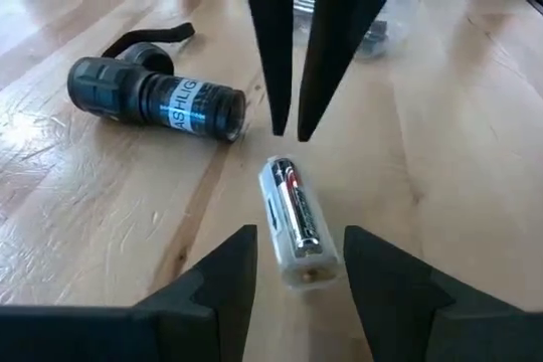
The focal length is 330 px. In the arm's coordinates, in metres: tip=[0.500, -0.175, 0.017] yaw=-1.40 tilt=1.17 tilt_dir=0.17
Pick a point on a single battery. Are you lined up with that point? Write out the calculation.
Single battery: at (298, 205)
Spot straight below the gripper: (300, 240)
Gap right in the picture ≈ 0.000 m
Gap up in the picture ≈ 0.014 m
Picture right, in the arm's axes = (cos(yaw), sin(yaw)) = (cos(-1.40), sin(-1.40)) = (0.170, -0.985)
Picture up, in the arm's axes = (-sin(yaw), cos(yaw)) = (0.985, 0.170)
Move = gap right · picture right + gap up · picture up = 0.000 · (0.170, -0.985) + 0.014 · (0.985, 0.170) = (0.014, 0.002) m
New position = tip + move = (0.500, -0.175) + (0.014, 0.002) = (0.514, -0.173) m
Distance to move = √(0.014² + 0.002²) = 0.014 m
Lined up (within 0.02 m)? 0.014 < 0.02, so yes
